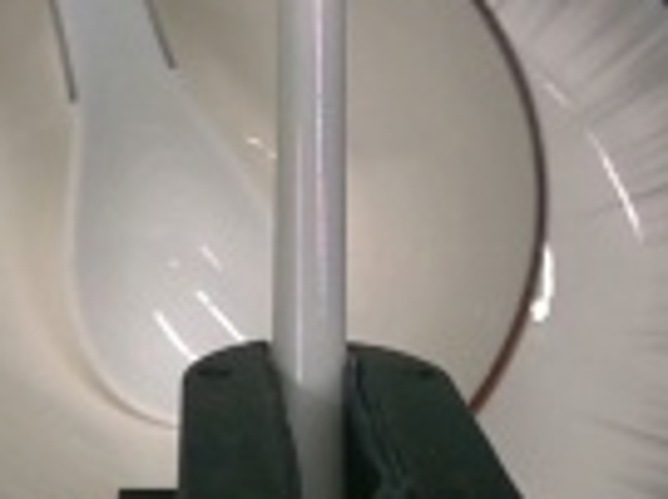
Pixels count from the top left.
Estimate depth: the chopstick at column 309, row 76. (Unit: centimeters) 9.4 centimeters.
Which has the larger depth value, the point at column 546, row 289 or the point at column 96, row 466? The point at column 546, row 289.
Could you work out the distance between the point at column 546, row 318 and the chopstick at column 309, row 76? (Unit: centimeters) 15.7 centimeters.
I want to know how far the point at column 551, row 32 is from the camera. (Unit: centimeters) 24.3 centimeters.
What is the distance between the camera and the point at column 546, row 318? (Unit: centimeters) 24.1 centimeters.
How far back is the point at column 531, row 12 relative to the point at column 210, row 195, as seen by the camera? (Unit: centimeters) 4.0 centimeters.
